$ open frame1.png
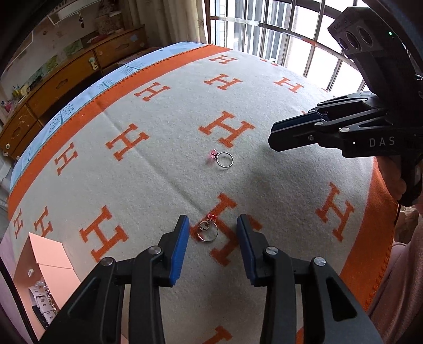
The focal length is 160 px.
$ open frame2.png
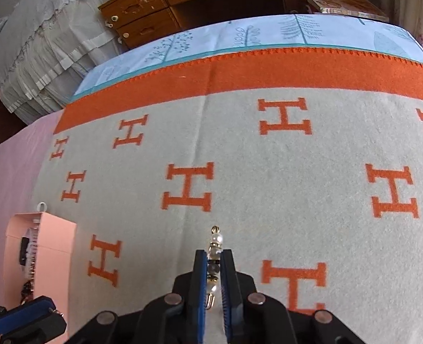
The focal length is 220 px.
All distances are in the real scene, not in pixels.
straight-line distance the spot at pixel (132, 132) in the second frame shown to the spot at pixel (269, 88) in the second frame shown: 16.1 cm.
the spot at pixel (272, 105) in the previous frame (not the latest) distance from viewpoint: 19.6 cm.
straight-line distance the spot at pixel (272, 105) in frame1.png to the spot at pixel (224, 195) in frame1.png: 14.8 cm.
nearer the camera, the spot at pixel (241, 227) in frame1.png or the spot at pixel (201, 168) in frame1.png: The spot at pixel (241, 227) in frame1.png.
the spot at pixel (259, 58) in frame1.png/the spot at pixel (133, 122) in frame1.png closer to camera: The spot at pixel (133, 122) in frame1.png.
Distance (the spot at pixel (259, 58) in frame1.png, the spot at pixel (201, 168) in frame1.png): 32.6 cm.
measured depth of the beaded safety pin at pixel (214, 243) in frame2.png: 12.5 cm.
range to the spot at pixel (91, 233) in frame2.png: 20.1 cm.
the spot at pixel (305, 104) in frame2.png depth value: 18.5 cm.
